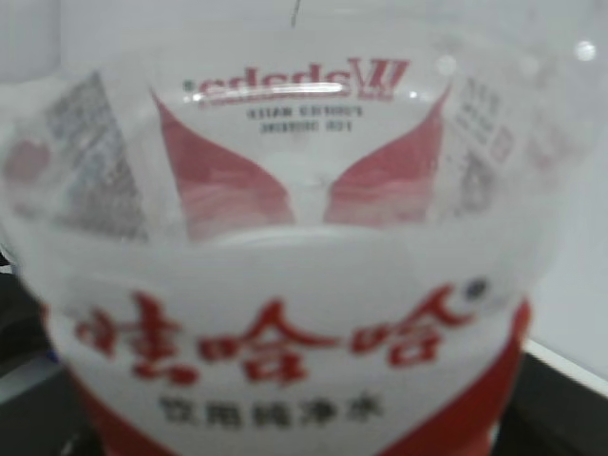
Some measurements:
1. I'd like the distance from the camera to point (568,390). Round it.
7cm
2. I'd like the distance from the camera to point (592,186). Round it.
34cm
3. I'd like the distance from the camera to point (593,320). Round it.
37cm
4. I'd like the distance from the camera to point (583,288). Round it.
37cm
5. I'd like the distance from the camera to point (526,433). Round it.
6cm
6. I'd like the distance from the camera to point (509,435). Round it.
6cm
